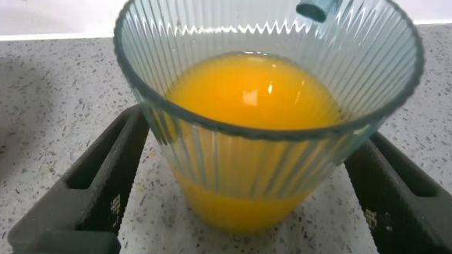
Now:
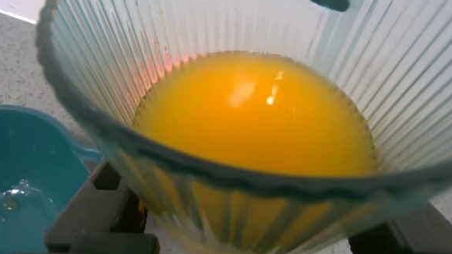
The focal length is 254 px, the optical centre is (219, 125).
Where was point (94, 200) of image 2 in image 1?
on the gripper
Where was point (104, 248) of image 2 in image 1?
on the gripper
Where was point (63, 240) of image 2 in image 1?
on the gripper
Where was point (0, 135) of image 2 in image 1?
out of view
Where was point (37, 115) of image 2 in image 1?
out of view
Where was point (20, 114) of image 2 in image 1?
out of view
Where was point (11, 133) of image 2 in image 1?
out of view
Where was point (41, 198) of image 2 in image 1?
out of view
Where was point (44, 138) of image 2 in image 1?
out of view
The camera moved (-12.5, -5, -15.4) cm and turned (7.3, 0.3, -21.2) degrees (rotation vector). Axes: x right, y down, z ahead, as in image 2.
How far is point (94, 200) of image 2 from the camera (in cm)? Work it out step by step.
In image 1: it moves with the camera, so can't triangulate
Estimated depth ≈ 7.3 cm
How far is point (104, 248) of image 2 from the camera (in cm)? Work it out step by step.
In image 1: it moves with the camera, so can't triangulate
Estimated depth ≈ 6.0 cm
